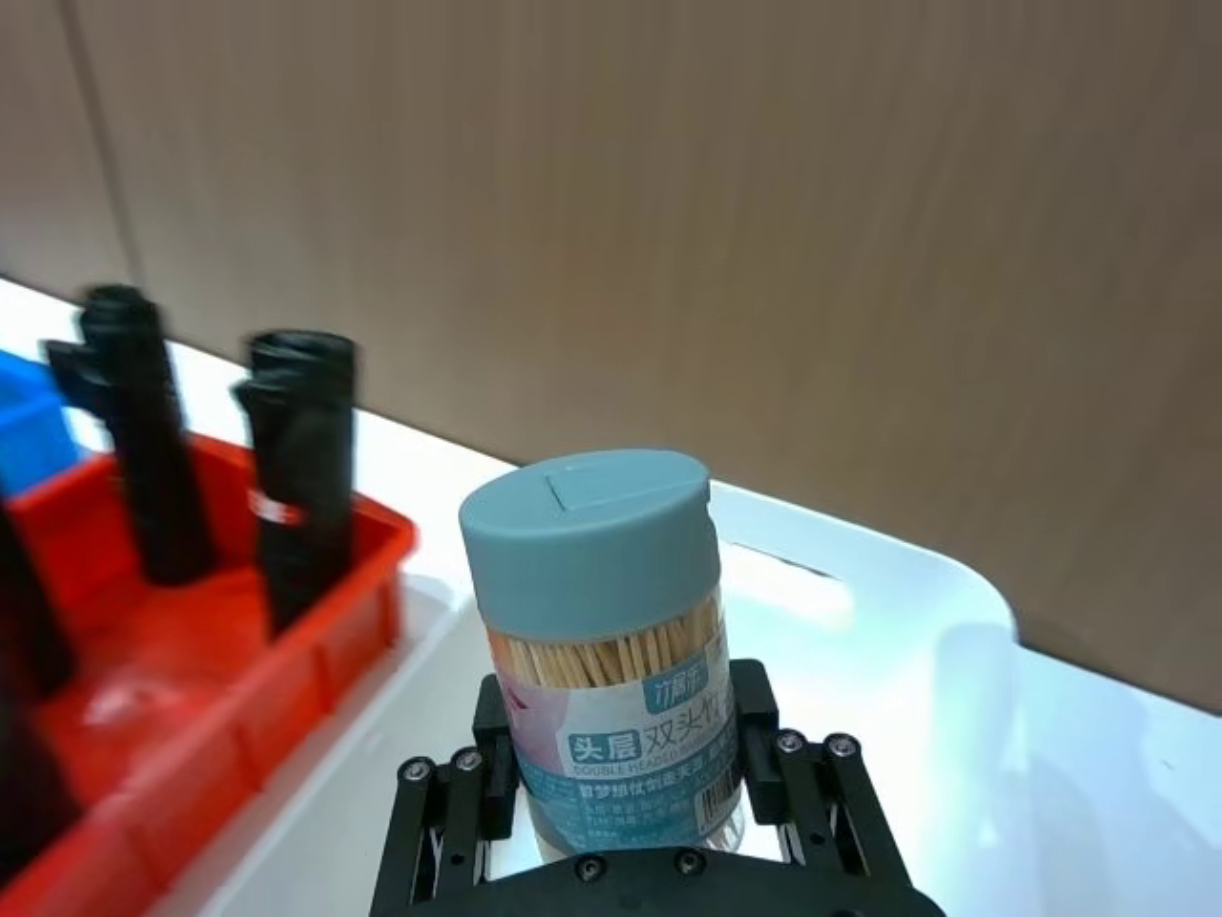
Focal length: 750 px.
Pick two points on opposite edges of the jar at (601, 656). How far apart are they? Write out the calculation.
True size ≈ 3.9 cm
Endpoints: (496, 667), (724, 644)
Size in pixels = √((724 - 496)² + (667 - 644)²) = 229 px
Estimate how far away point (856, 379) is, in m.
0.40
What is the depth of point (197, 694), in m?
0.36
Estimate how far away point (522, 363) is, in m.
0.50
